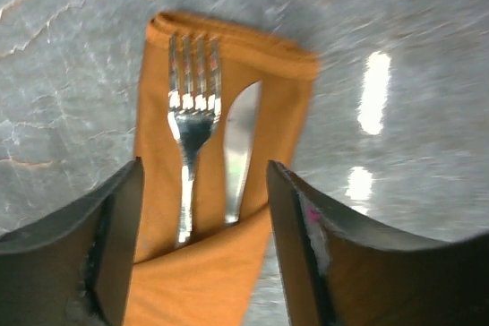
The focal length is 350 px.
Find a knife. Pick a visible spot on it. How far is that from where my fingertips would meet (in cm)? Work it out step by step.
Where the fingertips would meet: pixel (205, 169), depth ≈ 14.9 cm
Knife: pixel (242, 115), depth ≈ 17.6 cm
Ahead = object depth − fingertip depth = 17.6 − 14.9 = 2.7 cm
Right of the fingertips ≈ 1.8 cm
Down from the fingertips ≈ -2.3 cm
Straight-line distance = √(ahead² + right² + down²) = √(2.7² + 1.8² + (-2.3)²) = 4.0 cm
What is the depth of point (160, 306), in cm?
22.2
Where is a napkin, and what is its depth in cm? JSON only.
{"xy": [192, 289], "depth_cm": 21.1}
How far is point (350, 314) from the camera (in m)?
0.066
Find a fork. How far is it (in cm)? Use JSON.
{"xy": [194, 111], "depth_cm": 17.6}
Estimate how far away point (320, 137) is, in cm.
18.4
